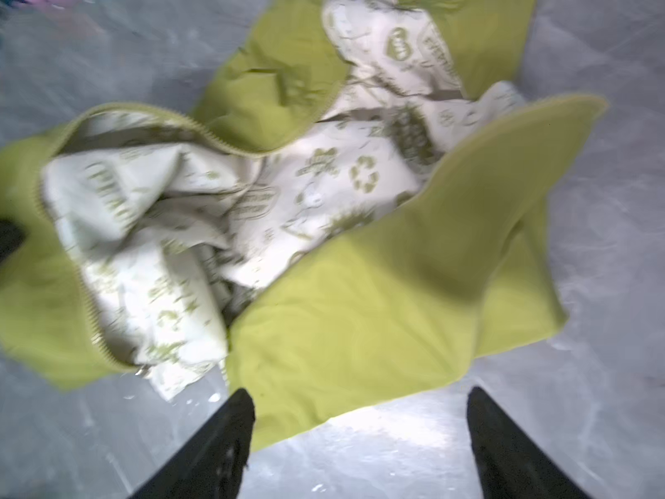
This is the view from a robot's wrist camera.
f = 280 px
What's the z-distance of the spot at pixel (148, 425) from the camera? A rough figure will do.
372 millimeters.
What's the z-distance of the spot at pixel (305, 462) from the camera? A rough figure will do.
305 millimeters.
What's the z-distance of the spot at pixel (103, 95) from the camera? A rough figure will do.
422 millimeters.
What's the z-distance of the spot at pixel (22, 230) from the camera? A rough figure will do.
285 millimeters.
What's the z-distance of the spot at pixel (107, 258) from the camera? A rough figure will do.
254 millimeters.
